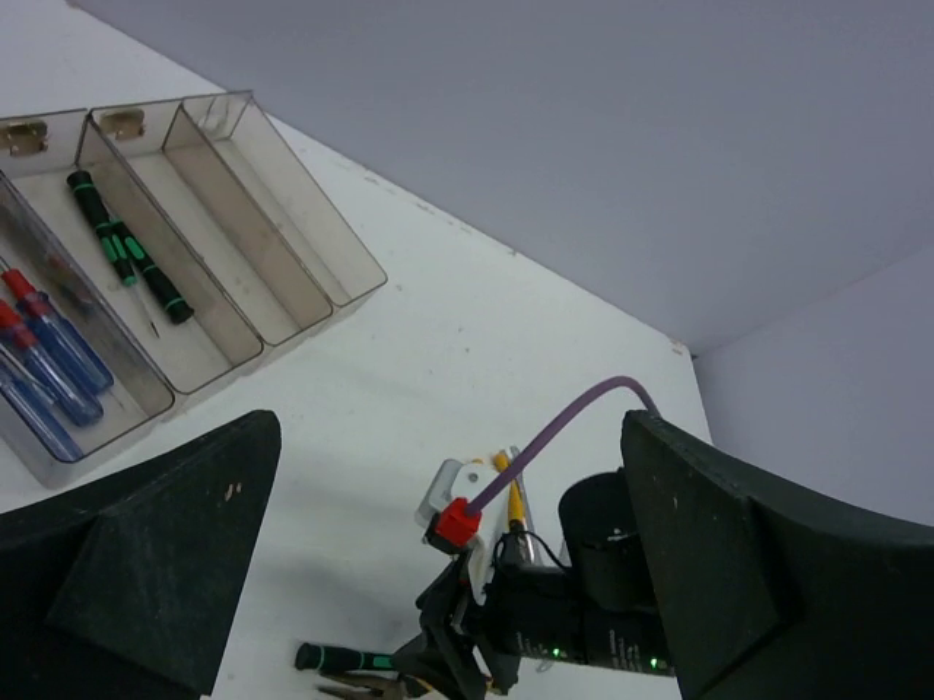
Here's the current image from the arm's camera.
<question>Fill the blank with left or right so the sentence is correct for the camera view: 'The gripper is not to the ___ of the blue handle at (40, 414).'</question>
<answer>left</answer>
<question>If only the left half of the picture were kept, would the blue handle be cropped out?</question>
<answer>no</answer>
